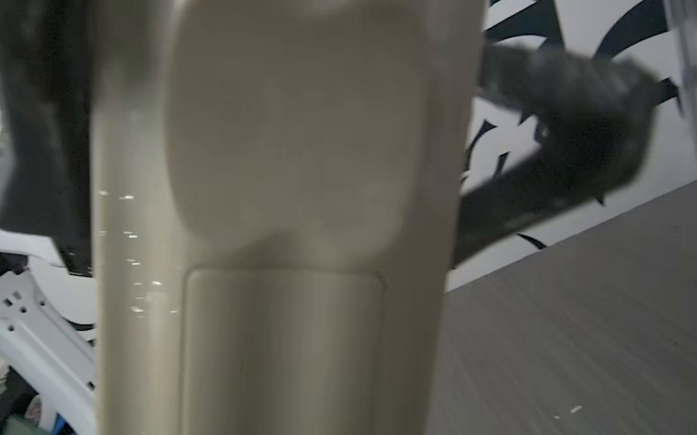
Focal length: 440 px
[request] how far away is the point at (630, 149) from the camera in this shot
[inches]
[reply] 3.0 inches
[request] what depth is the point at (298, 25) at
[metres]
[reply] 0.050 metres
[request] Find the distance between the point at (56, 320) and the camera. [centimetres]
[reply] 35.9 centimetres
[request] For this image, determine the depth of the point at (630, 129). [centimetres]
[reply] 7.6 centimetres
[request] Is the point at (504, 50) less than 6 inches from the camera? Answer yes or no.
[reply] Yes
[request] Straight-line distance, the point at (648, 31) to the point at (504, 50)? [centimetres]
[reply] 74.6 centimetres
